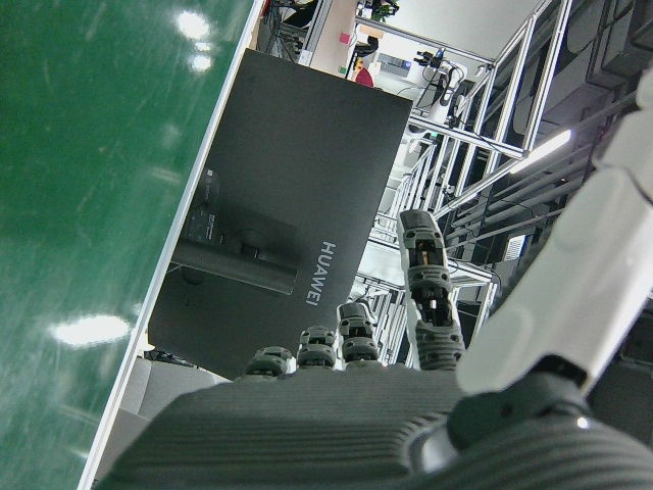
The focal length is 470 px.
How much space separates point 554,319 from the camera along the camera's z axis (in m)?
0.071

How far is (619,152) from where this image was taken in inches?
2.90

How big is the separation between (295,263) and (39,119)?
22.60 inches

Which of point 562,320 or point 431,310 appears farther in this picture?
point 431,310

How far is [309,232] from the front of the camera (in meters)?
0.675

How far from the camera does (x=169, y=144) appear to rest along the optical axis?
0.221 m

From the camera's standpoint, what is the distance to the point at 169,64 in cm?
19.5

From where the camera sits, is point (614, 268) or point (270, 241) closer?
point (614, 268)

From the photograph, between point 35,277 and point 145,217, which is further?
point 145,217

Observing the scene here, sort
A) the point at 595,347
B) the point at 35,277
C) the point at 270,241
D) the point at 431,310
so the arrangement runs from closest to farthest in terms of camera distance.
the point at 595,347, the point at 35,277, the point at 431,310, the point at 270,241

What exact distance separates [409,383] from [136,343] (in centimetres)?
21.4

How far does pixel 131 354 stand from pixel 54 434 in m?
0.069

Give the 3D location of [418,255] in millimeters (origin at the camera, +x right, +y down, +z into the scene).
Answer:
(37, 3, 194)

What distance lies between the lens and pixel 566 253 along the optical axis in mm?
73

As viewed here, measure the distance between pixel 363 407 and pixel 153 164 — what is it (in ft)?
0.538

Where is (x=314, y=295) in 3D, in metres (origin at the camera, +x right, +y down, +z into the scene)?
(-0.020, 0.070, 0.709)

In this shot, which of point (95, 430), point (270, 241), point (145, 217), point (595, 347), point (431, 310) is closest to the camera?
point (595, 347)

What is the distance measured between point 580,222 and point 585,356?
0.020 meters

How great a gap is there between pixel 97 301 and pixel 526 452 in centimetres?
18.3

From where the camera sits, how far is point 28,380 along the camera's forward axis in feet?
0.536

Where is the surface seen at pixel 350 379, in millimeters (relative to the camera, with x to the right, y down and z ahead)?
(4, 26, 94)

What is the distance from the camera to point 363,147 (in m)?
0.618

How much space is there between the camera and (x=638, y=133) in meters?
0.072
